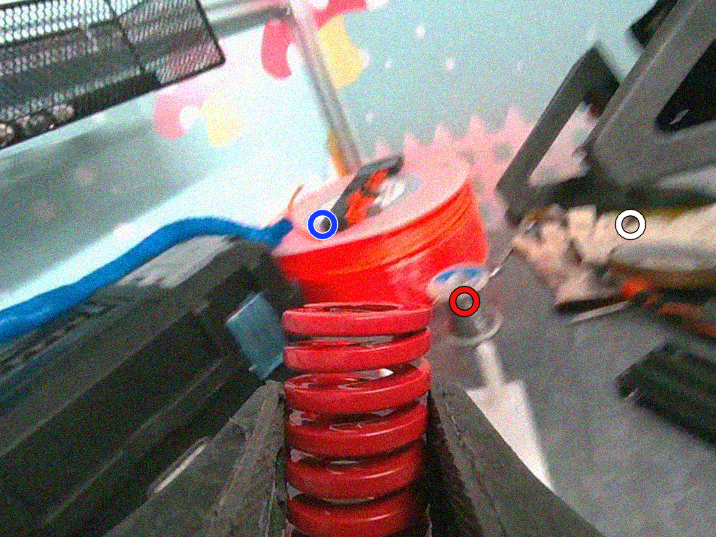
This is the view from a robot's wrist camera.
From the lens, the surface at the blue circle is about 566 millimeters away.
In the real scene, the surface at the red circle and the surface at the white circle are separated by 243 millimeters, point to point.
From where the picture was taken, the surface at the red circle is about 463 millimeters away.
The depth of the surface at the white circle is 530 millimeters.
